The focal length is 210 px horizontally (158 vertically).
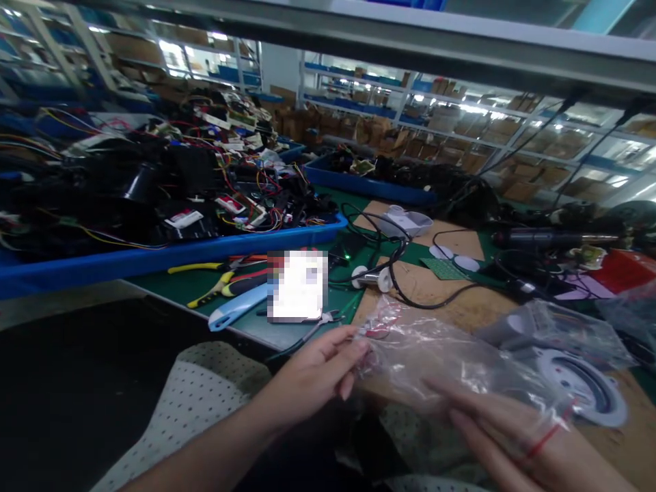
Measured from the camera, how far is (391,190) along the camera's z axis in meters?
0.770

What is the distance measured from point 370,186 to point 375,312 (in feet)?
2.166

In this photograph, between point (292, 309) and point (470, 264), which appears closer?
point (292, 309)

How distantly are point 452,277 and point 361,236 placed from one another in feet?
0.793

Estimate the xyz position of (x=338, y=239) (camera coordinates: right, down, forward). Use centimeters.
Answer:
(2.8, -1.9, 52.0)

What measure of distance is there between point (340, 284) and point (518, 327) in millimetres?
278

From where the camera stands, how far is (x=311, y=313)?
33.3 cm

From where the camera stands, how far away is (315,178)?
2.599 feet

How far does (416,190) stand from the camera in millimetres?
751

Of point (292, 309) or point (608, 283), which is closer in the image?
point (292, 309)

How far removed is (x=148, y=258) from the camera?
0.362 m

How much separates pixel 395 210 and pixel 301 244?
0.276 metres

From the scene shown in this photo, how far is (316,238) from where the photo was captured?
1.601ft

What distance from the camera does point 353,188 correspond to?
0.784m

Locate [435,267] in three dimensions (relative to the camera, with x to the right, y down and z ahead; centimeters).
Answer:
(24.8, 6.5, 46.0)

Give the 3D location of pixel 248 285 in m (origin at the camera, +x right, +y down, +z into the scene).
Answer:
(-0.131, 0.088, 0.371)

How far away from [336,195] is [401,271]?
18.90 inches

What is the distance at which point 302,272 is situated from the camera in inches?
15.37

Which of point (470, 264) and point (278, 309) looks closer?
point (278, 309)

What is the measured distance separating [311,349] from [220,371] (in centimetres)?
40.1

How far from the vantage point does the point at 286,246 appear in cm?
46.1
